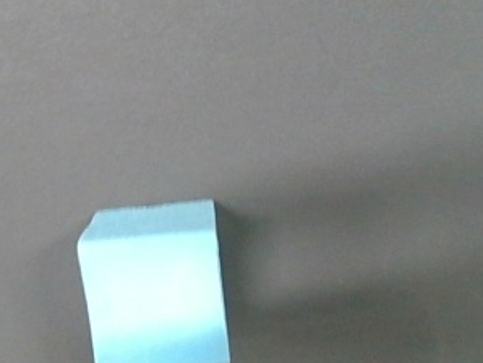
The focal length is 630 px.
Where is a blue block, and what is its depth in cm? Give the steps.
Pixel: (151, 274)
Endpoints: (85, 297), (221, 283)
Span in the image = √((221 - 85)² + (297 - 283)²) = 137 px
Physical span ≈ 5.5 cm
Distance = focal length · physical span / span in the image = 630 · 5.5 / 137 = 25.3 cm
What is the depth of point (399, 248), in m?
0.313
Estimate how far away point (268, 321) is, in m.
0.325
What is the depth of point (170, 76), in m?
0.298
